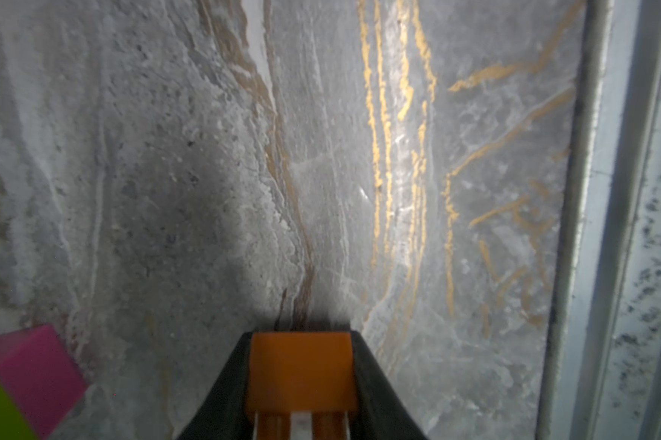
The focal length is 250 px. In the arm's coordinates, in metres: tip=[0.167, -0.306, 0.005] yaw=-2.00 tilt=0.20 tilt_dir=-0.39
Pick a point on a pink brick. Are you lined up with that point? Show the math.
Pink brick: at (26, 356)
Where the gripper would land: (303, 347)
Gap right in the image ≈ -0.088 m
Gap up in the image ≈ 0.008 m (measured in the arm's xy plane; from this camera angle, the point appears below the landing spot)
Image right, in the arm's axes = (cos(yaw), sin(yaw)) = (cos(-2.00), sin(-2.00)) = (-0.416, -0.909)
Image up, in the arm's axes = (-sin(yaw), cos(yaw)) = (0.909, -0.416)
Move = gap right × image right + gap up × image up = -0.088 × (-0.416, -0.909) + 0.008 × (0.909, -0.416) = (0.044, 0.077) m
New position = tip + move = (0.167, -0.306) + (0.044, 0.077) = (0.211, -0.229) m
Length of the move = √(0.044² + 0.077²) = 0.089 m
Lined up (within 0.02 m)? 0.089 ≥ 0.02, so no
